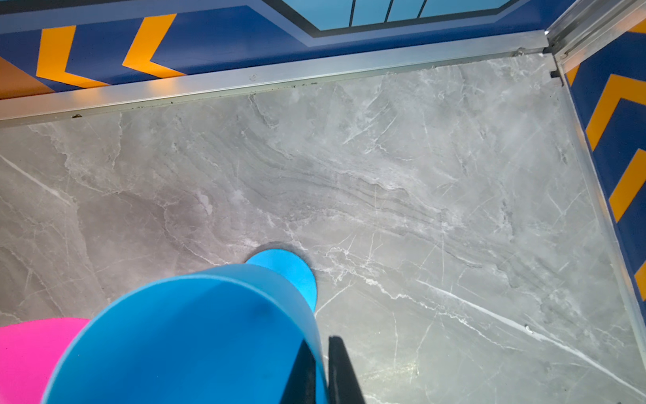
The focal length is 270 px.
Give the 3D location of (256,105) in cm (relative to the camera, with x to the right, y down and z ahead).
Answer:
(-6.8, -9.2, 26.9)

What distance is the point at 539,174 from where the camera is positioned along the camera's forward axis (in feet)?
0.887

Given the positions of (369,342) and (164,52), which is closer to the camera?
(369,342)

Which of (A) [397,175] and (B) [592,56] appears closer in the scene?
(A) [397,175]

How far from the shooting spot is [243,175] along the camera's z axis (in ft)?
0.845

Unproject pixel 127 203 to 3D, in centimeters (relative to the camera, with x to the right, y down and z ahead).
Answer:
(-18.4, 0.1, 24.9)

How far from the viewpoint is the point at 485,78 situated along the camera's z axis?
0.934ft

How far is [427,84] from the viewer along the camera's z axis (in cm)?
28.0

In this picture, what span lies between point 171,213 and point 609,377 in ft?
1.391

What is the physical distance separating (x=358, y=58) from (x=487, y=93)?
142mm

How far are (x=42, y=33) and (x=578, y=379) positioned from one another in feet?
1.792

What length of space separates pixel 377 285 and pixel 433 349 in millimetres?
71

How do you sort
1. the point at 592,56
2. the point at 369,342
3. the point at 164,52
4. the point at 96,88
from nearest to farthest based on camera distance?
the point at 369,342 → the point at 164,52 → the point at 96,88 → the point at 592,56

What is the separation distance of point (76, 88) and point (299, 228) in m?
0.285

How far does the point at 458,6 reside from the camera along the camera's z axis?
0.886 feet

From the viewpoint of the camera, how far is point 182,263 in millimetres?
243

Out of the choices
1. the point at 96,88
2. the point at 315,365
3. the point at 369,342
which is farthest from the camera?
the point at 96,88

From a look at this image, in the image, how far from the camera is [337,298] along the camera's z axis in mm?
244

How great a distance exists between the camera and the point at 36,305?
0.233 metres

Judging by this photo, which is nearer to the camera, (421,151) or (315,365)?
(315,365)

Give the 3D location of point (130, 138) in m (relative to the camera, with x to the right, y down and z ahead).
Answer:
(-0.189, -0.058, 0.259)

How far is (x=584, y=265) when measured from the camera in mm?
258

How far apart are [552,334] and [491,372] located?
68mm
